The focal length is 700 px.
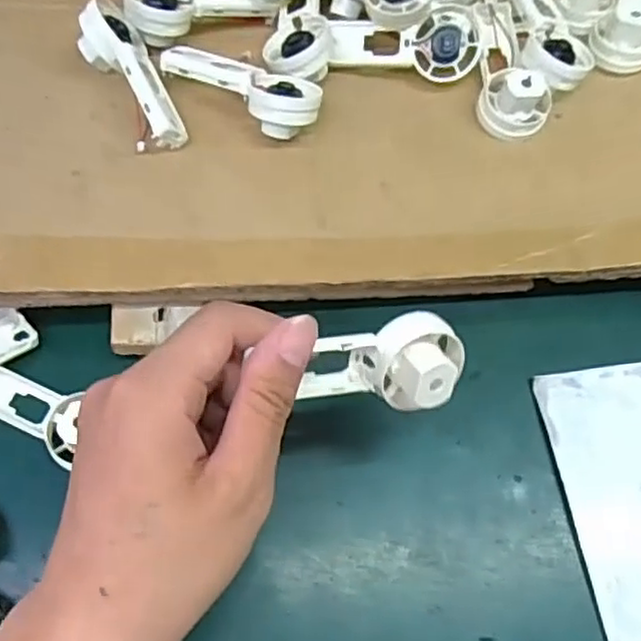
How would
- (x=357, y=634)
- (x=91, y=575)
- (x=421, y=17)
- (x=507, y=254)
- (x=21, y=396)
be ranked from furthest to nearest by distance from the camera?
(x=421, y=17), (x=507, y=254), (x=21, y=396), (x=357, y=634), (x=91, y=575)

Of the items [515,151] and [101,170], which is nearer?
[101,170]

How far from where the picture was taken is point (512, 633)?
32.7cm

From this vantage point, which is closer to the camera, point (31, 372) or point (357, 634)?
point (357, 634)

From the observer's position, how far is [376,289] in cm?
37.3

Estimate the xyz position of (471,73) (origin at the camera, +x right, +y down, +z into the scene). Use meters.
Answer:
(0.088, -0.144, 0.445)

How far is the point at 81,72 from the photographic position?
0.413 metres

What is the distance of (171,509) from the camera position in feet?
0.710

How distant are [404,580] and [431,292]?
0.489ft

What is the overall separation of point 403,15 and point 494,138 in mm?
86

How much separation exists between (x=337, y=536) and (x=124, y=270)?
0.170 meters

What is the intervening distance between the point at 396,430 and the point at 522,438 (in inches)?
2.60

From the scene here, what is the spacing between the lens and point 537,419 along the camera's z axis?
37.3cm

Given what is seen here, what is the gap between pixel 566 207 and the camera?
1.336ft

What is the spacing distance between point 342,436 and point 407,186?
5.77 inches

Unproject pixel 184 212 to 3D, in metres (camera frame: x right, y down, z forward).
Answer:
(-0.072, -0.056, 0.372)

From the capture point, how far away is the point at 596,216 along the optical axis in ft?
1.329

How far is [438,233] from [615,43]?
0.171 m

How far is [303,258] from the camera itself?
1.219ft

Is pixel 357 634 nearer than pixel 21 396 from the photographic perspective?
Yes

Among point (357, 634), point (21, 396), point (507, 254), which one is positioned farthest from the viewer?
point (507, 254)

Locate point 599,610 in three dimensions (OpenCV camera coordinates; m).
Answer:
(0.133, 0.139, 0.333)

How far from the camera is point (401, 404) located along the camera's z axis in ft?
0.973
